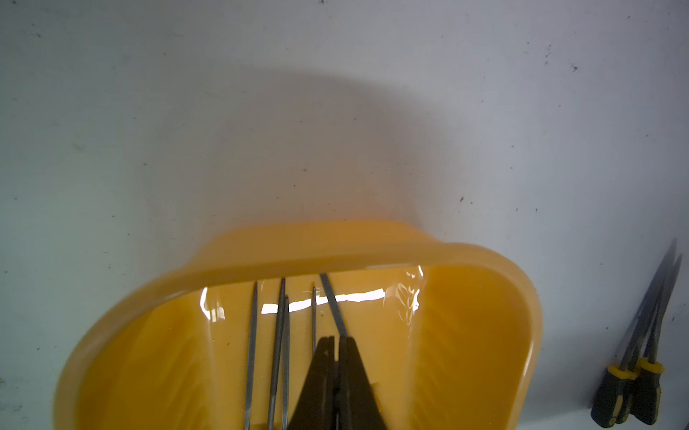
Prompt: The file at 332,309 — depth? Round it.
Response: ~15 centimetres

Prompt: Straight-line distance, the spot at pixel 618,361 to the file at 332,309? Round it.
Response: ~32 centimetres

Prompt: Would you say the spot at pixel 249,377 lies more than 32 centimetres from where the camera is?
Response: no

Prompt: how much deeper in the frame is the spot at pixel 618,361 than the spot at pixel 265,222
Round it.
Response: ~12 centimetres

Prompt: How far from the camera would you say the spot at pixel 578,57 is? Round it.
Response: ~14 centimetres

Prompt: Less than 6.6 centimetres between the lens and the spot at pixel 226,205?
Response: no

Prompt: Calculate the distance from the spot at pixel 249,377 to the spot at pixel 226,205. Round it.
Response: ~10 centimetres

